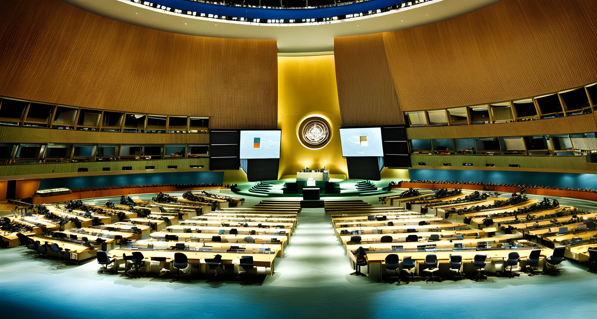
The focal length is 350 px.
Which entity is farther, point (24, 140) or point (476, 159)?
point (476, 159)

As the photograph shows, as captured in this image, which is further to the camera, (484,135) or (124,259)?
(484,135)

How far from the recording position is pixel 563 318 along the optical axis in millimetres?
5852

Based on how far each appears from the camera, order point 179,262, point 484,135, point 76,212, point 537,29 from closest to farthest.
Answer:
1. point 179,262
2. point 76,212
3. point 537,29
4. point 484,135

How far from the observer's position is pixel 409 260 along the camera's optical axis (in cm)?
801

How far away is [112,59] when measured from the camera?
73.5ft

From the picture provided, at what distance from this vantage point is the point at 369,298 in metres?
7.01

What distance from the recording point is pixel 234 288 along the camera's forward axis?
7.71 meters

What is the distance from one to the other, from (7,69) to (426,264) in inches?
813

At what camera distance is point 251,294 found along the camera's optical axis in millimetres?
7316

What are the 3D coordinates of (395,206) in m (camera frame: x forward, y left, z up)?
(19.28, -5.32, -2.55)

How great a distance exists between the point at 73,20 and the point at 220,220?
14813 mm

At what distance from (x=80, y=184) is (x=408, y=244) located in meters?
22.8

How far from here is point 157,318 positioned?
603 centimetres

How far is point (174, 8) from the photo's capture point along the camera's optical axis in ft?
72.2

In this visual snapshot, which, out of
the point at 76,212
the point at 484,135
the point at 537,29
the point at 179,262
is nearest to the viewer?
the point at 179,262

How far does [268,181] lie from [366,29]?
14.2m

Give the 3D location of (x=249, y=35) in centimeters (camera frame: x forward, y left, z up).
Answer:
(2619, 364, 924)

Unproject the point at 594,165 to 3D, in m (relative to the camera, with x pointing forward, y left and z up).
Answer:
(17.19, -14.46, -0.29)

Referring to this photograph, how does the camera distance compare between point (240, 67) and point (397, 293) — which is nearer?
point (397, 293)

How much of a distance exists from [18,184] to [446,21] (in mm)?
27601

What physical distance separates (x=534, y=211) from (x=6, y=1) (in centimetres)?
2488

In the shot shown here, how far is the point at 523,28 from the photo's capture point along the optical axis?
18562 mm
